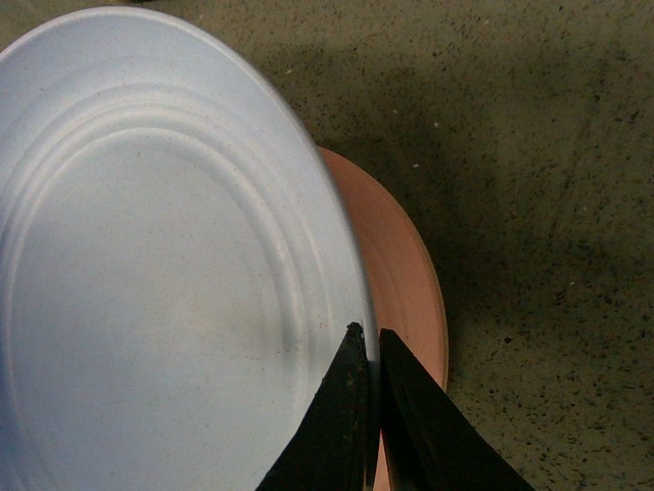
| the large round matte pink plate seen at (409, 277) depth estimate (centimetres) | 18 |
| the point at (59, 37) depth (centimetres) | 14 |
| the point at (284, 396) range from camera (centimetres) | 12 |
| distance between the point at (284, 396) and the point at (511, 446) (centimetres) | 11 |
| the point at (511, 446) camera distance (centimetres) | 17 |
